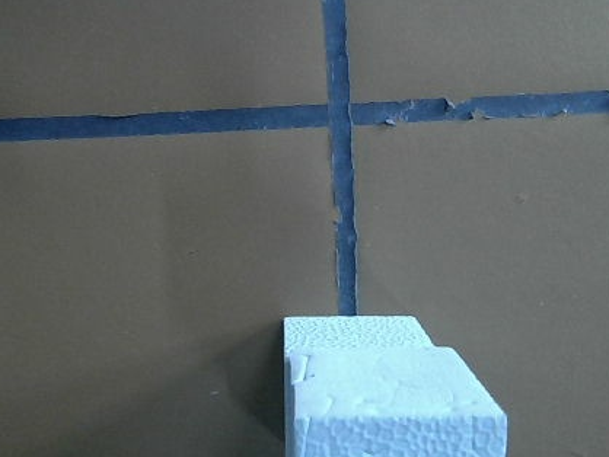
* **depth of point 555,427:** 12.6 in
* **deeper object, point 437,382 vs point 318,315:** Point 318,315
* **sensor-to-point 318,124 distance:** 11.6 in
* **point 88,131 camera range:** 11.5 in
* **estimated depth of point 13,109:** 11.4 in
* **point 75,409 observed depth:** 12.3 in
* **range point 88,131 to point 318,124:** 3.9 in
